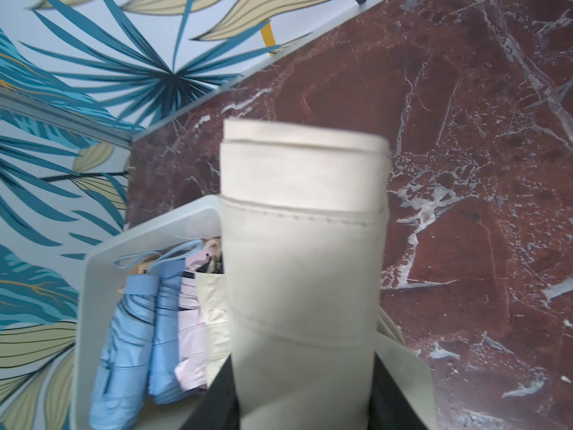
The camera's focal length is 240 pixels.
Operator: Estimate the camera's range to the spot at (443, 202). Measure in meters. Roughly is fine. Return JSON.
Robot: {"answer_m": 0.24}
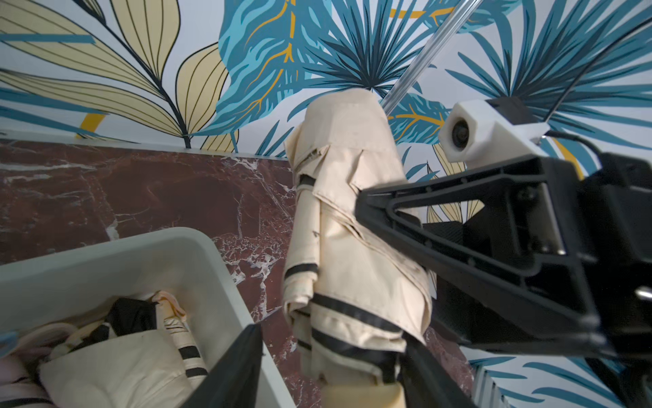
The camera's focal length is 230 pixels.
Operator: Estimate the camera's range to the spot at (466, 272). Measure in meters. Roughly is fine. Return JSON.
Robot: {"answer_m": 0.08}
